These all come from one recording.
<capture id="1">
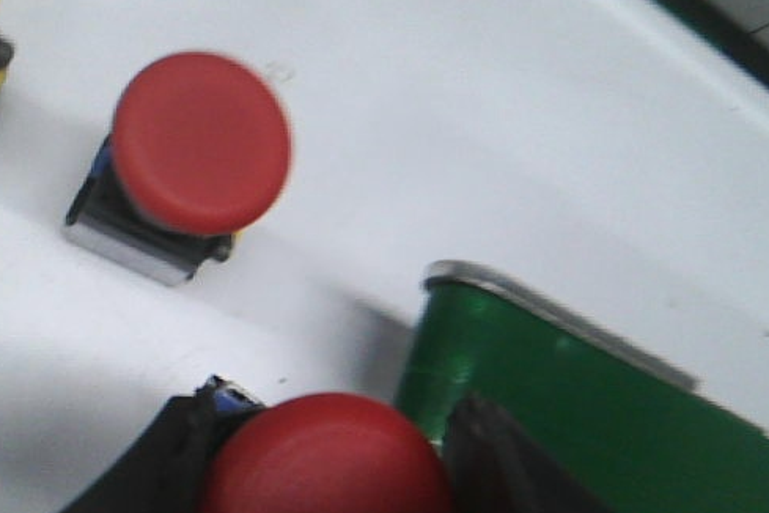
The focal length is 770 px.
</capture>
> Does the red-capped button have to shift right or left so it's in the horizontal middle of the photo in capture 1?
Right.
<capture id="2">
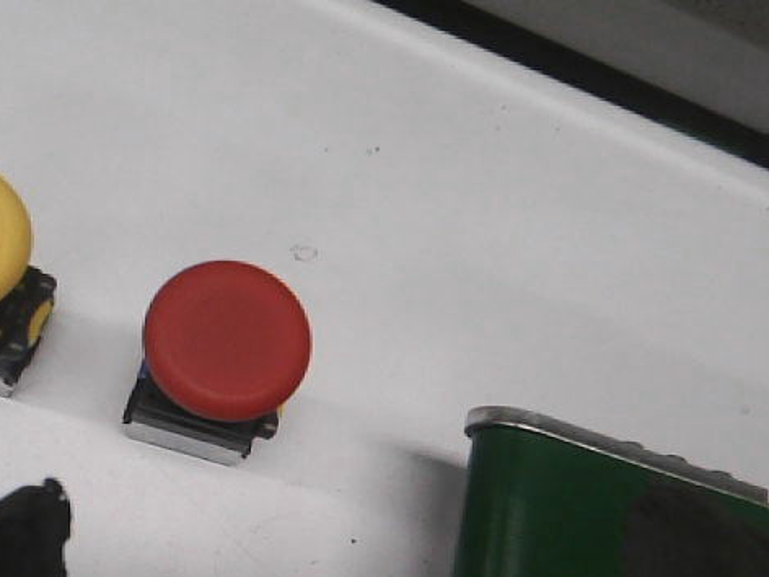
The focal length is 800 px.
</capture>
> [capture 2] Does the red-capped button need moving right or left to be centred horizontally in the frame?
Right.
